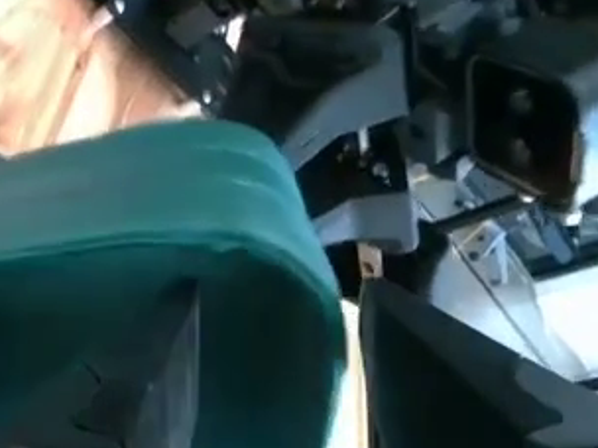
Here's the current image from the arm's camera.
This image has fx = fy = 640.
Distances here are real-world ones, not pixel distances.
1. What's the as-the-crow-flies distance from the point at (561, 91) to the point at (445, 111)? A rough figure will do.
It comes to 3 cm.
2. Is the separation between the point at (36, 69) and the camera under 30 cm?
Nope
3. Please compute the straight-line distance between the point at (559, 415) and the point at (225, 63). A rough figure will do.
Looks like 55 cm.
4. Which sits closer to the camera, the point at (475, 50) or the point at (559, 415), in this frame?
Closer: the point at (559, 415)
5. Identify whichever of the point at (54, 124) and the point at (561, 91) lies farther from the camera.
The point at (54, 124) lies farther out.
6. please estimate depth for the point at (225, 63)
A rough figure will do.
I'd say 58 cm.
